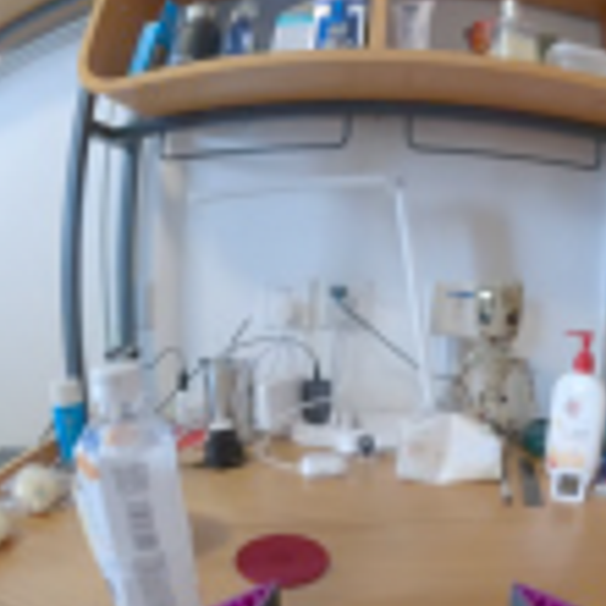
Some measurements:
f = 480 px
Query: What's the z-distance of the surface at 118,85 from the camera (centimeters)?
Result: 55.6 centimeters.
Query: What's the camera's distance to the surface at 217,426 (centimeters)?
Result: 62.2 centimeters.
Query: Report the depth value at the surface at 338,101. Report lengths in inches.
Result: 25.4 inches.
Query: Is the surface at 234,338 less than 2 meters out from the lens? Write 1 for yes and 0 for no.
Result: 1
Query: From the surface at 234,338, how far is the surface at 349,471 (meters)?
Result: 0.322 meters.
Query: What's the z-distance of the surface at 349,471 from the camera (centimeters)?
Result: 58.4 centimeters.
